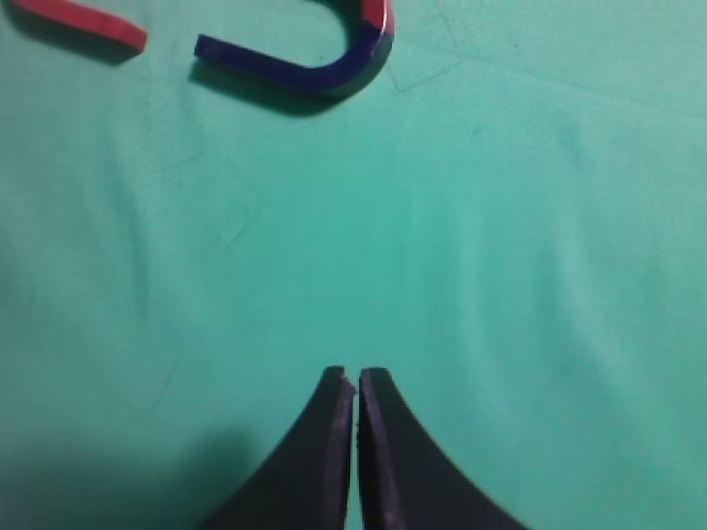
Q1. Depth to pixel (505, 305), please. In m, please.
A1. 0.257m.

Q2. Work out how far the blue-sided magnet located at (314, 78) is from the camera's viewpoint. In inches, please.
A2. 10.0in.

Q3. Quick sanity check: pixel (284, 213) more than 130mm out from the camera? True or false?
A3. True.

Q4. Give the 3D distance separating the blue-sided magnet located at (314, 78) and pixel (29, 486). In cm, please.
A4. 27.0cm.

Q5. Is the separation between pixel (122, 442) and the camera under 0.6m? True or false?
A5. True.

